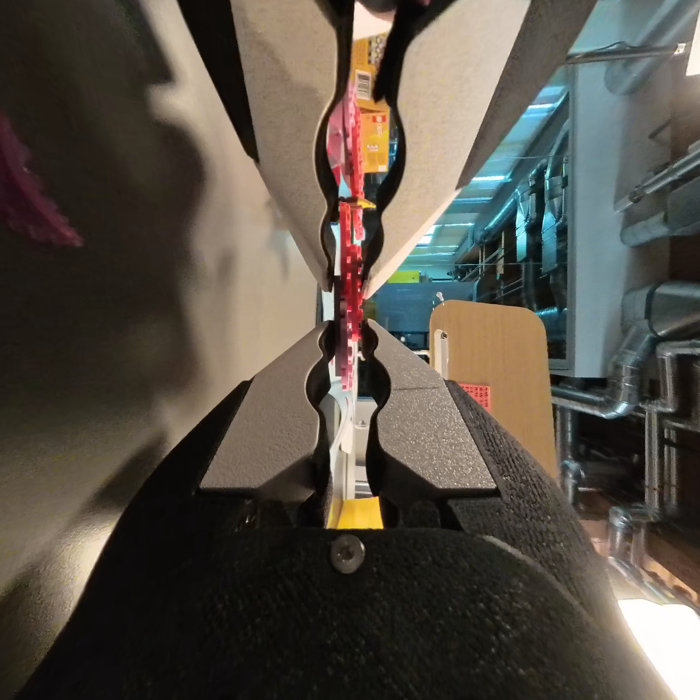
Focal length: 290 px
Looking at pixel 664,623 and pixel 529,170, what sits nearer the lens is pixel 664,623.
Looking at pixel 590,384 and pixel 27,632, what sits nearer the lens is pixel 27,632.
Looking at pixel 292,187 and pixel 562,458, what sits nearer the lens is pixel 292,187.
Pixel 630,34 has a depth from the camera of 245 cm.
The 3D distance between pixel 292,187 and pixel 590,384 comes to 383 cm.
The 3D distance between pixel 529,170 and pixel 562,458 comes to 415 cm.
